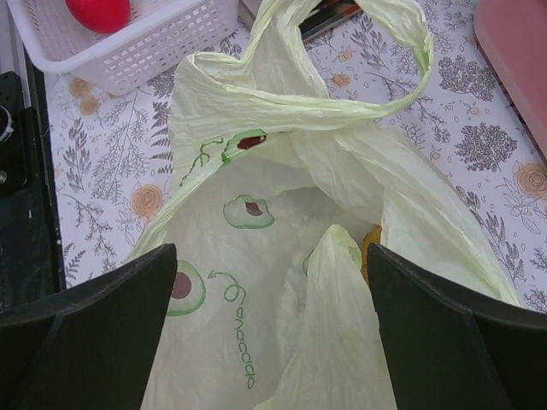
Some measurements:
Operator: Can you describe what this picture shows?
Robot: A gripper with two dark fingers is over an open, pale green plastic bag with avocado drawings, on a floral-patterned surface with a white plastic basket holding something red nearby.
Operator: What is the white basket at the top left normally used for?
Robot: It is normally used for holding and organizing small items.
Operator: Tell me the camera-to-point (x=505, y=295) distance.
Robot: The depth is 13.8 cm.
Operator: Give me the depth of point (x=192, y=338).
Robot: Roughly 27.5 cm from the viewpoint.
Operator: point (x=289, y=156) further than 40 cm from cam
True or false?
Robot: False.
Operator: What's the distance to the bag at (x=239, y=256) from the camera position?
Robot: 32.0 cm.
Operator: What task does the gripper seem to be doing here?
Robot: Reaching into an open plastic bag
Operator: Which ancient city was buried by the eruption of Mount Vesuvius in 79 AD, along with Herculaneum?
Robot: Pompeii
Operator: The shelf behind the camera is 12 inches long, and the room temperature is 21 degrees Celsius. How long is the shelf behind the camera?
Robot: 12 inches
